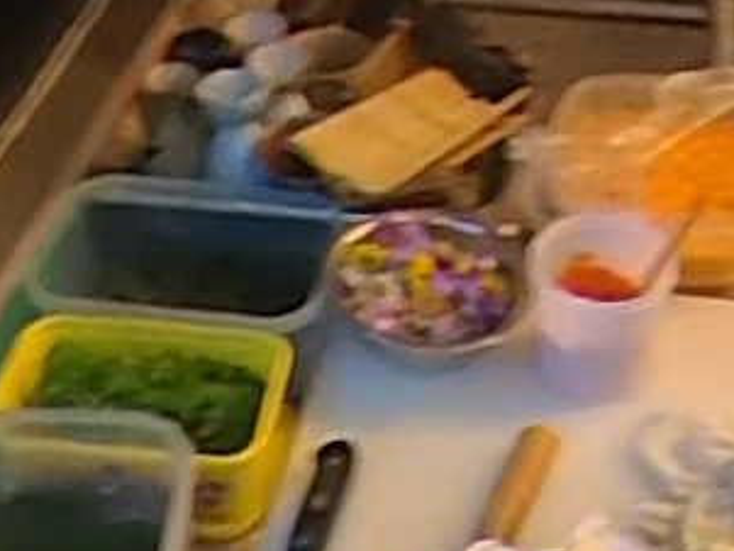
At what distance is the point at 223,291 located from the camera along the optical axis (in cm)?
102.3

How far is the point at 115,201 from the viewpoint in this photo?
1.00 metres

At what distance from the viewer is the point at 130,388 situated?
3.006 ft

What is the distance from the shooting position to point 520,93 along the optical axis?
1.06 meters

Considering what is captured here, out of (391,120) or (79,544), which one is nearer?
(79,544)

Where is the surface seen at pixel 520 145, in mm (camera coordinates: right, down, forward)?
(108, -92, 1020)

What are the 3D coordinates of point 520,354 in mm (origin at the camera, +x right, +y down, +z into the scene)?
(97, 50, 910)

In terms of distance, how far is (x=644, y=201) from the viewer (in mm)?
1029

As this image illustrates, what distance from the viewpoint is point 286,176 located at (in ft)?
3.36

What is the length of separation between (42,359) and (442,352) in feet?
0.82

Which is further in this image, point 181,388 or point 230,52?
point 230,52

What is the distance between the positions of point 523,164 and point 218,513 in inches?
12.81

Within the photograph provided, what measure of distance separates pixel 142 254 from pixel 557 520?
0.34 metres

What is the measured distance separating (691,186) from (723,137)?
0.04m

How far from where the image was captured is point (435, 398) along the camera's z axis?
904mm

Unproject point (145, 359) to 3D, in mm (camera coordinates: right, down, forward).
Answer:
(-139, 53, 916)

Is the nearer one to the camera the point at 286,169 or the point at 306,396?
the point at 306,396

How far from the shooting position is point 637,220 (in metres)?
0.95

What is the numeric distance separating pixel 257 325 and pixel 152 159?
16.8 centimetres

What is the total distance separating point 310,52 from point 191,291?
0.688 feet

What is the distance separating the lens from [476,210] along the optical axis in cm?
98.7
